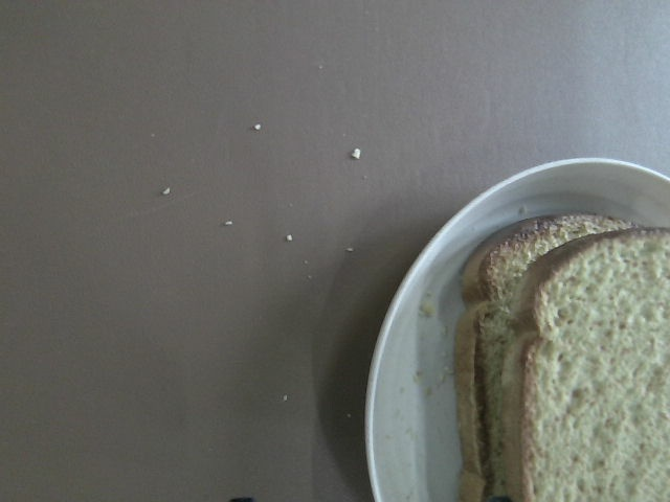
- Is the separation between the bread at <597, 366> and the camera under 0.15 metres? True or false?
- False.
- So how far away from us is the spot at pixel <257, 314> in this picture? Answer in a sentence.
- The camera depth at the spot at pixel <257, 314> is 0.188 metres.
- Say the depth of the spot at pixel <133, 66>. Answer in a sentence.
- From the lens, the spot at pixel <133, 66> is about 0.177 metres away.
